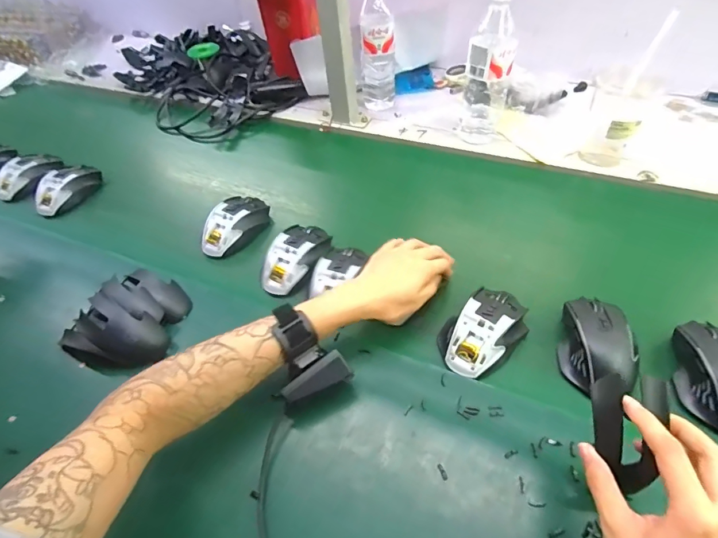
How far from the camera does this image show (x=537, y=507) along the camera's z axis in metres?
0.356

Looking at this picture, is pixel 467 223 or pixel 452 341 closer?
pixel 452 341

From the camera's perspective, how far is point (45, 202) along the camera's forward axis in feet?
2.209

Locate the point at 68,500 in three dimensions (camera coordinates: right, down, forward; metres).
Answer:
(-0.173, 0.137, 0.249)

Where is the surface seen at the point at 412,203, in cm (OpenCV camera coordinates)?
(11.8, -14.4, 92.4)

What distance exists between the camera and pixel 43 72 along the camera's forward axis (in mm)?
1023

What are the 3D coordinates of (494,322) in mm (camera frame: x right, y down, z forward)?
(145, 57, 448)

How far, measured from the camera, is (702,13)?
0.696 meters

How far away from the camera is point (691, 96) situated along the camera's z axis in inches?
29.55

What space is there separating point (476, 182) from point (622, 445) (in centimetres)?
65.3

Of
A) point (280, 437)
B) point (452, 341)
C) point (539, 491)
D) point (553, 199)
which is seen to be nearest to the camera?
point (539, 491)

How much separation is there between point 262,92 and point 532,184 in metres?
0.569

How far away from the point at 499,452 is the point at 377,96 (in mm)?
670

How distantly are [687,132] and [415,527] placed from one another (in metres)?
0.741

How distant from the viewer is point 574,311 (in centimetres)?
45.6

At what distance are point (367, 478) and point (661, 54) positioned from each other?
0.856 meters

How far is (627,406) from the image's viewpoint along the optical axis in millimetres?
299

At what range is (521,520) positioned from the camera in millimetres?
351

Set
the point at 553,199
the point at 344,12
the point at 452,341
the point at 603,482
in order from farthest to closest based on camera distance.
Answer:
the point at 553,199
the point at 344,12
the point at 452,341
the point at 603,482

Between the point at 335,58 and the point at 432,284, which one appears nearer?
the point at 432,284

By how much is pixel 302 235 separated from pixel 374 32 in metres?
0.385

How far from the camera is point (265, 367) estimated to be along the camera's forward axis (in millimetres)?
391

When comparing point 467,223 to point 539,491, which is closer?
point 539,491
